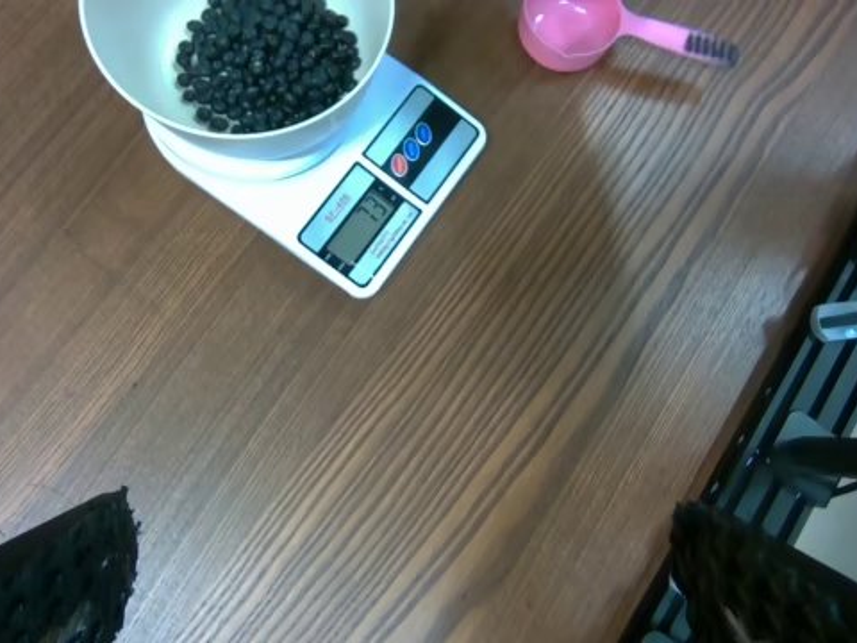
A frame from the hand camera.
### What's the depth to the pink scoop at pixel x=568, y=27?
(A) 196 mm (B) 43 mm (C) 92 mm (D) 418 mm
D

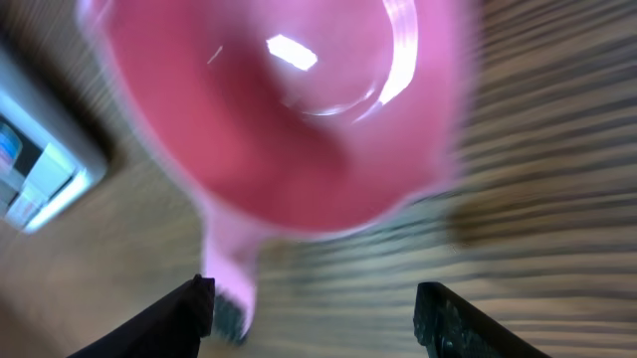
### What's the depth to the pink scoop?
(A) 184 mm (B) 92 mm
B

